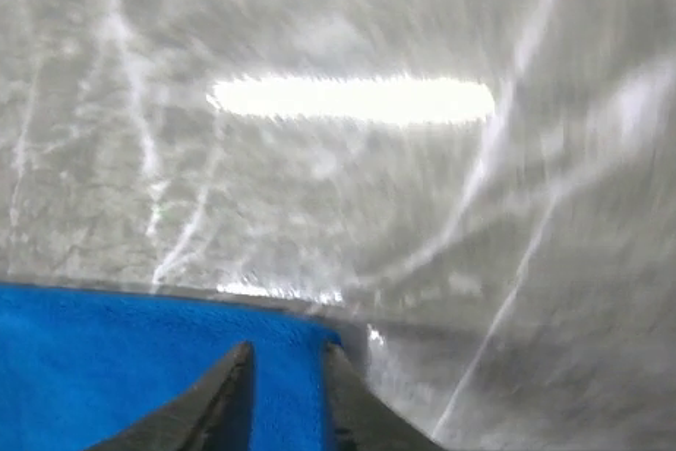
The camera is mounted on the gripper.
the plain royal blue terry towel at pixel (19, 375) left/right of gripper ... Left
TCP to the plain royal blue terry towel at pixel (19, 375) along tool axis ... 4.7 centimeters
